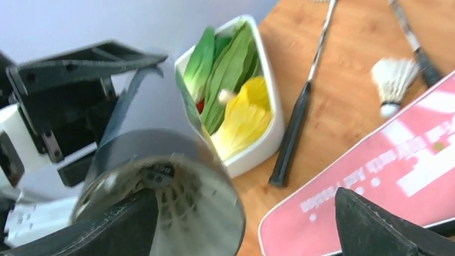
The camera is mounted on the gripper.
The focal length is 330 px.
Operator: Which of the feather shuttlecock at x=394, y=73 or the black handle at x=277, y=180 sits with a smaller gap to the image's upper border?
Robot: the feather shuttlecock
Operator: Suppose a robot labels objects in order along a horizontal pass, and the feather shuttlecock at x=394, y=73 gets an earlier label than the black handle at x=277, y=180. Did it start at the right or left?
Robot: right
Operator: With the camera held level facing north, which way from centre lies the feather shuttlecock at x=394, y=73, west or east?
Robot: east
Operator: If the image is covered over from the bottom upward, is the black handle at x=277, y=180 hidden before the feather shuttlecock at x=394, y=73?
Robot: yes
